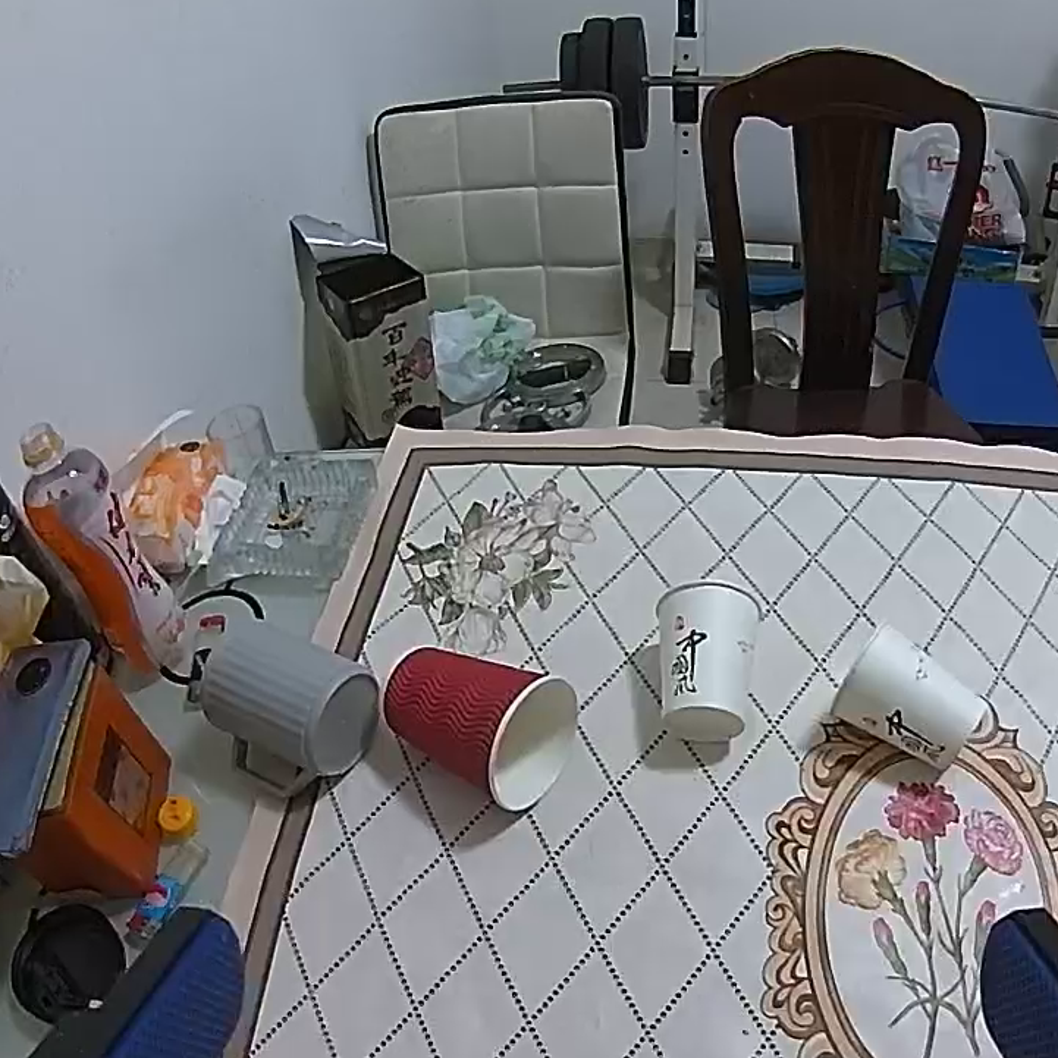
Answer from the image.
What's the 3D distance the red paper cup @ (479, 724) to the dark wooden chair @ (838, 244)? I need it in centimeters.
approx 102 centimeters
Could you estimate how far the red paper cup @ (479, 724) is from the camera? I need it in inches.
The camera is 21 inches from the red paper cup @ (479, 724).
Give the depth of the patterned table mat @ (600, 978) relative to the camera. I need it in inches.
Its depth is about 20 inches.
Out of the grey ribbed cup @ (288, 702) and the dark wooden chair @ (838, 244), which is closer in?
The grey ribbed cup, I think.
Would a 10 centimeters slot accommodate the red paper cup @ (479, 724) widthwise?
yes
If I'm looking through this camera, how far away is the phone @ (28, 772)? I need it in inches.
Looks like 18 inches.
